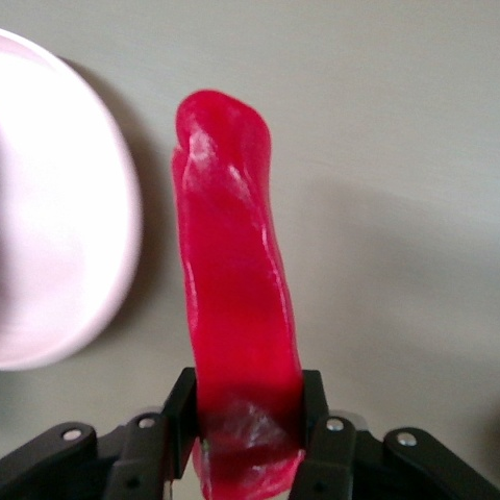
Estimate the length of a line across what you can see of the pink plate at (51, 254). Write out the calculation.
Actual span ≈ 17.9 cm
Edges: (40, 48), (40, 365)
Span in the image = 365 - 48 = 317 px
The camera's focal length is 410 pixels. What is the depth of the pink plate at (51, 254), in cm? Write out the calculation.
Distance = focal length × actual span / span in the image = 410 × 17.9 / 317 = 23.2 cm
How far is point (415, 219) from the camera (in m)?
0.232
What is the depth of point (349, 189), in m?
0.232
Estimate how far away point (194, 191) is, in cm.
11.1
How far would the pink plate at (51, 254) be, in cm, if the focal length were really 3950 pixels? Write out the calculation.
Distance = focal length × actual span / span in the image = 3950 × 17.9 / 317 = 223.0 cm
